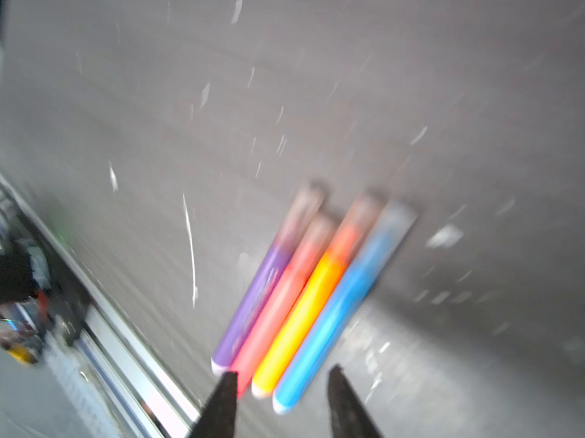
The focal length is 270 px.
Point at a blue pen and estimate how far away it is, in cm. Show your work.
Pixel: (397, 217)
Edges: (274, 409), (405, 206)
Apparent size = √((405 − 274)² + (409 − 206)²) = 242 px
Physical size ≈ 13.6 cm
Distance from the camera = focal length × physical size ÷ apparent size = 270 × 13.6 ÷ 242 = 15.2 cm
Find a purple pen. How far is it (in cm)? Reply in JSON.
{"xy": [309, 201], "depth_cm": 15.5}
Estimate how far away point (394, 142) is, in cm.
14.3
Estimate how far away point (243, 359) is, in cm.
17.6
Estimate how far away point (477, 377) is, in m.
0.128
